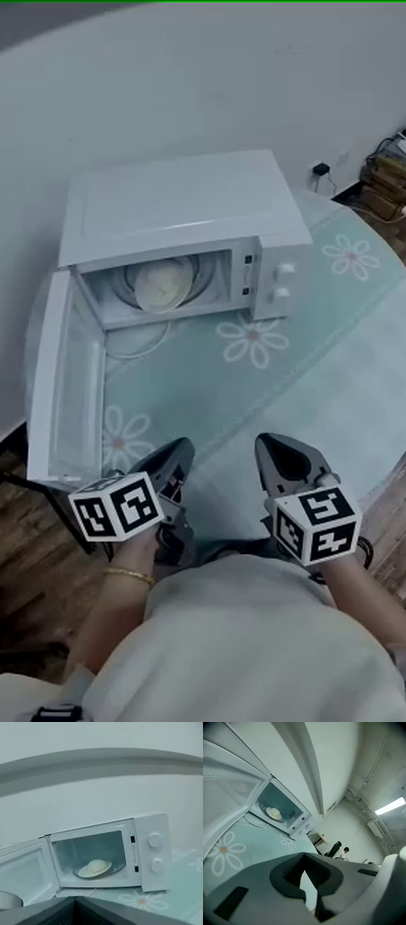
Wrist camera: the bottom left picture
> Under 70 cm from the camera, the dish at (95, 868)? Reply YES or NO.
YES.
